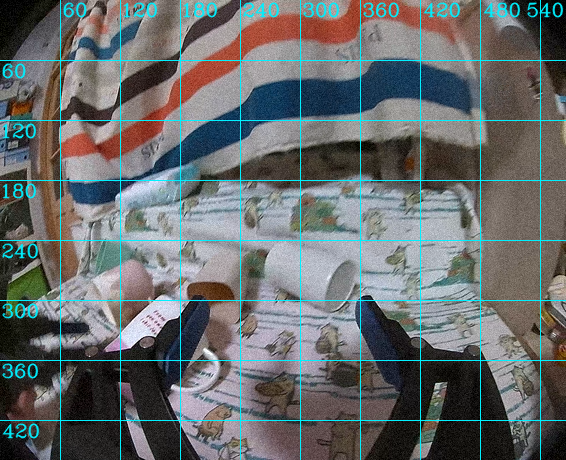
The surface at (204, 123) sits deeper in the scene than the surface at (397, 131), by 145mm.
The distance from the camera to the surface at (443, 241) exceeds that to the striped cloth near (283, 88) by 45mm.
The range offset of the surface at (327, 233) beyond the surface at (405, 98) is 141mm.
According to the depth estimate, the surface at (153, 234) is 414mm from the camera.
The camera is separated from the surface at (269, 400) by 157mm.
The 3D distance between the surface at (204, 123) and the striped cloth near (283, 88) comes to 190mm.
